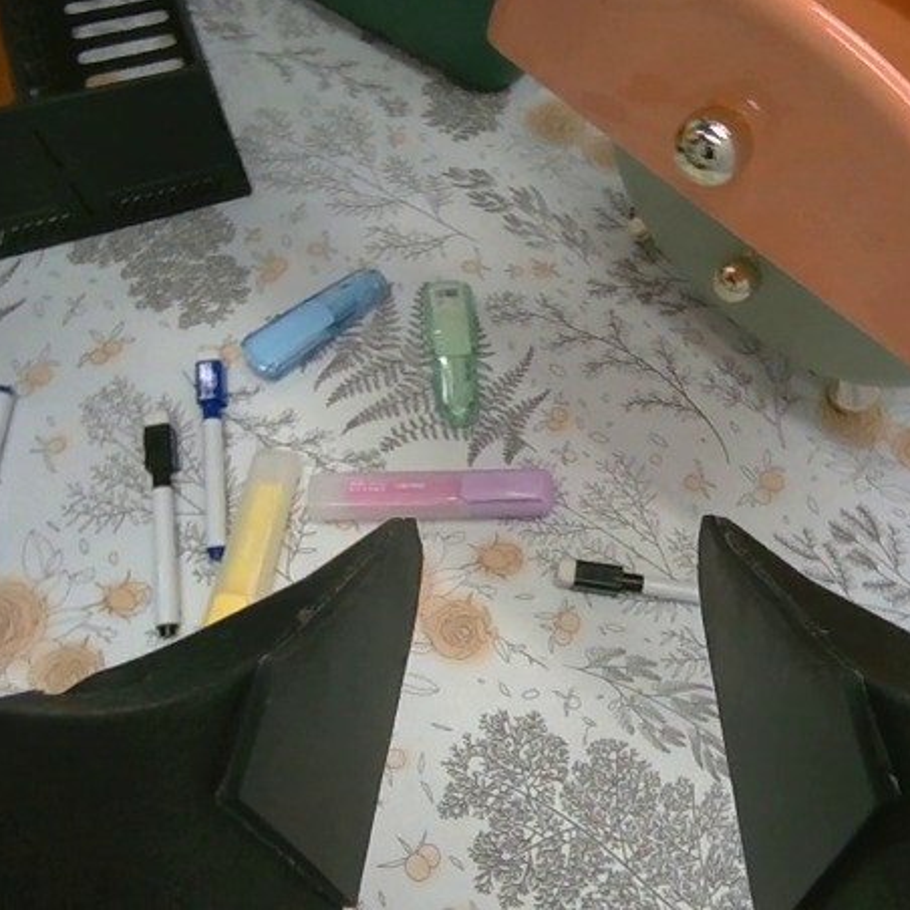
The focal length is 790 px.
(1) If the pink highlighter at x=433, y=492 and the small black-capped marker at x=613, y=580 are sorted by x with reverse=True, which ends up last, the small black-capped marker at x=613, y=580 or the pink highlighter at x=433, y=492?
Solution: the pink highlighter
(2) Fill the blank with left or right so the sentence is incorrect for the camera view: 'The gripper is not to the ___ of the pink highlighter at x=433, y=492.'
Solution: right
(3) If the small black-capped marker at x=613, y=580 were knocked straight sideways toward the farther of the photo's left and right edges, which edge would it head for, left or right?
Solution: left
